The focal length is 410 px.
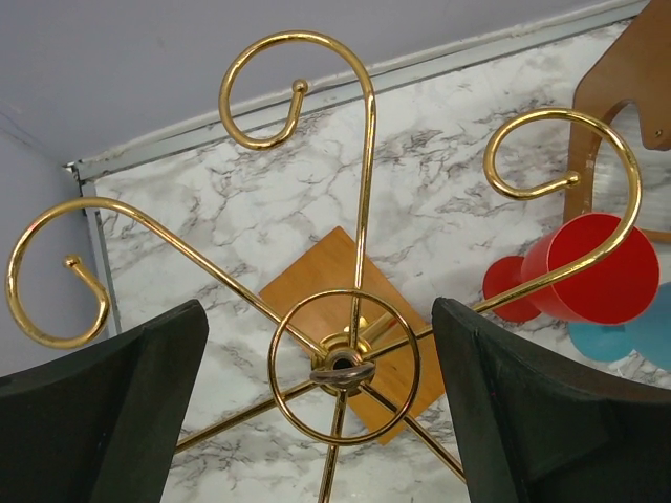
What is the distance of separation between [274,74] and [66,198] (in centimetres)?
31.3

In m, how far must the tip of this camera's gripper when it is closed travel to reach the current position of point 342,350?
0.017

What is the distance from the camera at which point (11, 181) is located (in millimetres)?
446

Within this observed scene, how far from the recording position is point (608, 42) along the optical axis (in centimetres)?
50.5

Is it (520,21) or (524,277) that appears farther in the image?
(520,21)

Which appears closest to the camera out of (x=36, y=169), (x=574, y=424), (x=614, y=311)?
(x=574, y=424)

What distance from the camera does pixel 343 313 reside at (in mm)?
453

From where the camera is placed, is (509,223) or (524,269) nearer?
(524,269)

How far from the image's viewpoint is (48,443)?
68 mm

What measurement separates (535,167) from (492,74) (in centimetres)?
13.0

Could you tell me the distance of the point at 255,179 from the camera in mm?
506

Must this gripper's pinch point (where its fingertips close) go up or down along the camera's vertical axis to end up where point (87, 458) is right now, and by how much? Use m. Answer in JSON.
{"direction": "down", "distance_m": 0.020}

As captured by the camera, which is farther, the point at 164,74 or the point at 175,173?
the point at 175,173

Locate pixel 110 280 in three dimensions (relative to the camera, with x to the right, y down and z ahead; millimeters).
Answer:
(-286, 29, 510)

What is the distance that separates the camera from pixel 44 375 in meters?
0.078

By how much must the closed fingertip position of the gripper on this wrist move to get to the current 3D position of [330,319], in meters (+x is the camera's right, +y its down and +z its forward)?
(-0.002, 0.050, 0.304)

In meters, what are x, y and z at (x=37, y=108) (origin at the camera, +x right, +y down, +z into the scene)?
(-0.325, -0.160, 0.437)

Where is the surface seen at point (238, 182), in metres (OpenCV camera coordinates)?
(-0.124, -0.091, 0.507)

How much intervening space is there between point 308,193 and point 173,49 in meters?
0.206

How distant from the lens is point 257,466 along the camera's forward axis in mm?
451

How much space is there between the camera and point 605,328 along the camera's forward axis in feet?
1.463

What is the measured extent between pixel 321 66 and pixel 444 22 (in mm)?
155

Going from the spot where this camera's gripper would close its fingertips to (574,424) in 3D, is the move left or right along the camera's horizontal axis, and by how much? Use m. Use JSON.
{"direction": "right", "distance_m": 0.043}

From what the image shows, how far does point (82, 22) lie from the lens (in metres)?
0.356

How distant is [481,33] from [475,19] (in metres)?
0.031

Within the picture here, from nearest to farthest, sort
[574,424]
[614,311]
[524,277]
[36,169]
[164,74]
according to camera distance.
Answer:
[574,424]
[614,311]
[524,277]
[164,74]
[36,169]

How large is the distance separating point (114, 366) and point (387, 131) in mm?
467
